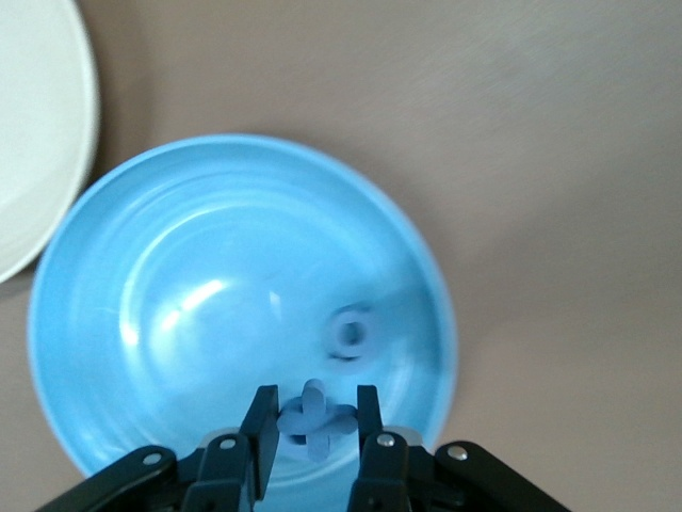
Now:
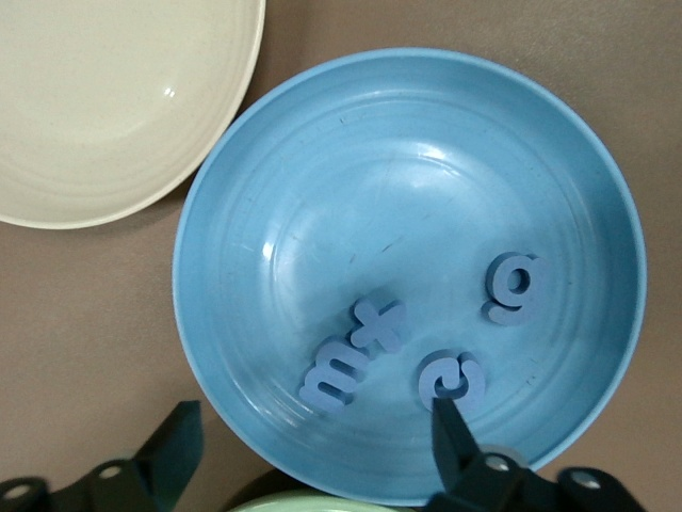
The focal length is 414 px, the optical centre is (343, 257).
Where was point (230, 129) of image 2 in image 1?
[73, 210]
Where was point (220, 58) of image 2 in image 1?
[74, 140]
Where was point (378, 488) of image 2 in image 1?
out of view
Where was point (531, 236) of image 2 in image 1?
[363, 291]
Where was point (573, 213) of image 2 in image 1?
[394, 272]
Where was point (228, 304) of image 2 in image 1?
[94, 364]
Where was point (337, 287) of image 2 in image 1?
[196, 343]
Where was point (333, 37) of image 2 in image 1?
[177, 119]
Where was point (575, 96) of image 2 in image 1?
[394, 165]
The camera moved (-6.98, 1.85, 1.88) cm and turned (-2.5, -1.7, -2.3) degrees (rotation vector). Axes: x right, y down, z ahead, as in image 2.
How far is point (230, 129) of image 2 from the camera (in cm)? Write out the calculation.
Match in image 1: (73, 210)
Lens distortion: small
Corrected for the turn = (73, 210) rotated by (2.5, 1.7, 2.3) degrees = (91, 182)
Shift in x = 91 - 230 = -139 px
Pixels from centre = 91 - 343 = -252 px
Depth = (focal length * move right - pixels from centre * move ahead) / shift = (414 * (-6.98) - (-252) * 1.88) / (-139) = (-2889.72 - (-473.76)) / (-139) = -2415.96 / (-139) = 17.4 cm
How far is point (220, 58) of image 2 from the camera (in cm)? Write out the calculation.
Match in image 1: (74, 140)
Lens distortion: small
Corrected for the turn = (74, 140) rotated by (2.5, 1.7, 2.3) degrees = (93, 112)
Shift in x = 93 - 220 = -127 px
Pixels from centre = 93 - 343 = -250 px
Depth = (focal length * move right - pixels from centre * move ahead) / shift = (414 * (-6.98) - (-250) * 1.88) / (-127) = (-2889.72 - (-470)) / (-127) = -2419.72 / (-127) = 19.1 cm
